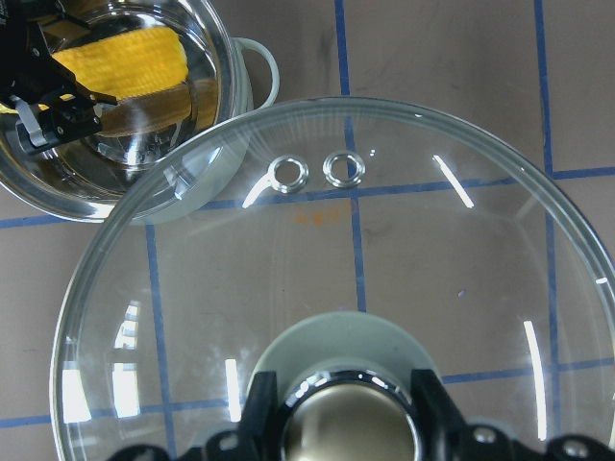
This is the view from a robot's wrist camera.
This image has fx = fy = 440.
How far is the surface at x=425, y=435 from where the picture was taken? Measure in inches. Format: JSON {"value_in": 5.4}
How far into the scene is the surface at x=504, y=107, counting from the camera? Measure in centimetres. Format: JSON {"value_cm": 52.2}
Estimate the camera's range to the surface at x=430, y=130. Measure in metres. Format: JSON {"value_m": 0.190}
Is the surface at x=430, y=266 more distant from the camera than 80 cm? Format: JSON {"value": false}
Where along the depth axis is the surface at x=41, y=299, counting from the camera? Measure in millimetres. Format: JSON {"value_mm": 517}
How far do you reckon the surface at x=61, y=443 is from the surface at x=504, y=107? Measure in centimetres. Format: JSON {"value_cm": 52.7}
